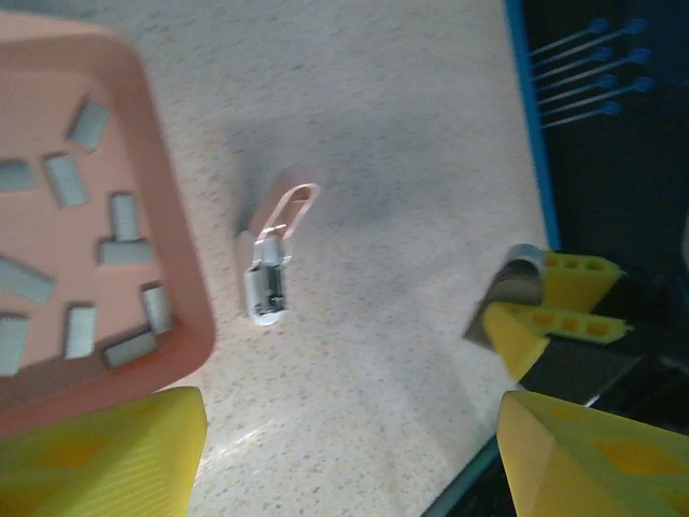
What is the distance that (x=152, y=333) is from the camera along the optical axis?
0.245 meters

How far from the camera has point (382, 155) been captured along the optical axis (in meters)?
0.392

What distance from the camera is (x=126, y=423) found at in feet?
0.237

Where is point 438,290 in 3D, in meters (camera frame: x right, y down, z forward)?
(0.098, 0.034, 0.437)

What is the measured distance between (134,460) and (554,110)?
2.331ft

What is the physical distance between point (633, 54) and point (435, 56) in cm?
29.5

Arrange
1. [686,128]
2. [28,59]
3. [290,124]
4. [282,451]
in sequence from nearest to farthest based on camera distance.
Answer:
[28,59], [282,451], [290,124], [686,128]

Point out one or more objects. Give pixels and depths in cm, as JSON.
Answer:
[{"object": "tray", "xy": [163, 215], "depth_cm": 23.6}]

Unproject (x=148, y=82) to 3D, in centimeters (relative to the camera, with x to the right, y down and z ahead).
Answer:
(-10.0, -9.0, 21.2)

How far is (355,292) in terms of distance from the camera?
360 mm

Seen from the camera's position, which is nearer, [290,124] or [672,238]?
[290,124]

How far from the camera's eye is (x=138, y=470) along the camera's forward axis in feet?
0.217

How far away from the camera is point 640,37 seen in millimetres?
535

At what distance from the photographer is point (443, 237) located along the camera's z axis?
44.8 centimetres

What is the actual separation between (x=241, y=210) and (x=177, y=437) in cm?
22.7

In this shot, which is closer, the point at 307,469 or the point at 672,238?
the point at 307,469

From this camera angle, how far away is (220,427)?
0.273 m

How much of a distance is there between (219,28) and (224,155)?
90 mm
